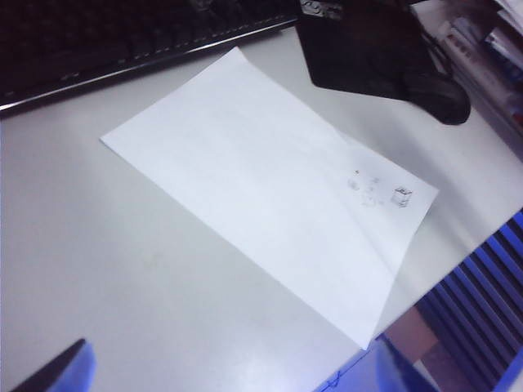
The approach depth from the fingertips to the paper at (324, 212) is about 258 mm.
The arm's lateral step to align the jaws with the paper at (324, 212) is 63 mm right.
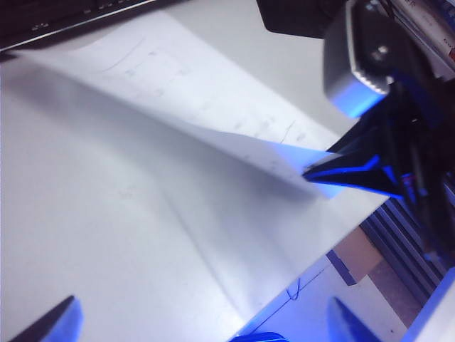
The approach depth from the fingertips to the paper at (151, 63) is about 306 mm.
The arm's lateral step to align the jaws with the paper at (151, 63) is 85 mm left.
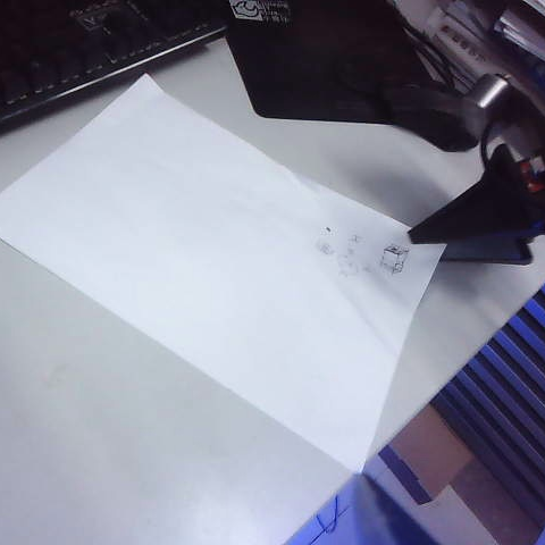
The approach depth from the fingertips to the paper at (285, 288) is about 261 mm.
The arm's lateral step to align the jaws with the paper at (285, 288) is 67 mm right.
